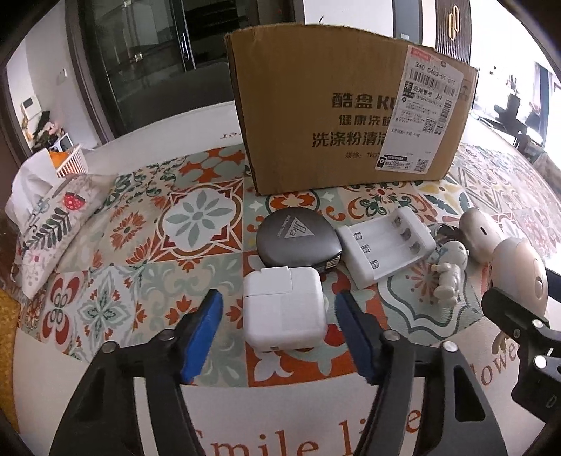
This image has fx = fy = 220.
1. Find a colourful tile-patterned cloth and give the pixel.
(196, 224)
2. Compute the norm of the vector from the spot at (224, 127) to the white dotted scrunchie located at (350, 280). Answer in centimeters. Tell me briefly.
There isn't a white dotted scrunchie in this view.
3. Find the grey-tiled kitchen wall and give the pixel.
I don't see any grey-tiled kitchen wall in this image.
